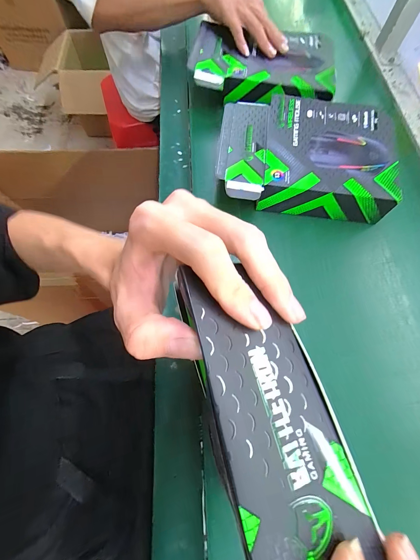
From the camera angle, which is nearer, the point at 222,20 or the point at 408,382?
the point at 408,382

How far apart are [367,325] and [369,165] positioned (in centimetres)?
21.6

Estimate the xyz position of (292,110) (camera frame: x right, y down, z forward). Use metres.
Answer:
(0.120, -0.247, 0.357)

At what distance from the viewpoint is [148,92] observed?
0.716 meters

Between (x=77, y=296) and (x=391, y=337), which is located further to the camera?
(x=77, y=296)

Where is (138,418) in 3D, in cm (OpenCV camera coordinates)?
(-11.8, 22.7, 40.1)

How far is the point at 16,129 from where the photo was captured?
1409mm

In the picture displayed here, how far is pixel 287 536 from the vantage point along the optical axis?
8.6 cm

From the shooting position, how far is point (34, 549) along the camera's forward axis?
0.297m

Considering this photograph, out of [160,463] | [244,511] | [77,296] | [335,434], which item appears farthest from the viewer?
[77,296]

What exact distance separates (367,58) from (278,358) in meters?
0.742

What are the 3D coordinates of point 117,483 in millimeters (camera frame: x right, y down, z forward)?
(-132, 291, 349)

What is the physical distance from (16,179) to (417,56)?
1.037m

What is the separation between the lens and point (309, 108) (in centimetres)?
36.0

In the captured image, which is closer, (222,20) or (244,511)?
(244,511)

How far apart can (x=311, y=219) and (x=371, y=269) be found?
10.8 cm

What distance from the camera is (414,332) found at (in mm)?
312

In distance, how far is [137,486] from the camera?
36.1 centimetres

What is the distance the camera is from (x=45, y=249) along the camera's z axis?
241mm

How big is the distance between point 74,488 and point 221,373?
0.360 m

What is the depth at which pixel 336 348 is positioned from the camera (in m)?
0.312

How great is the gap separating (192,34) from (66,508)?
2.689 feet

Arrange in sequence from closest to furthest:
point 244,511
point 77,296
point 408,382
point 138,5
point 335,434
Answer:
point 244,511 → point 335,434 → point 408,382 → point 138,5 → point 77,296
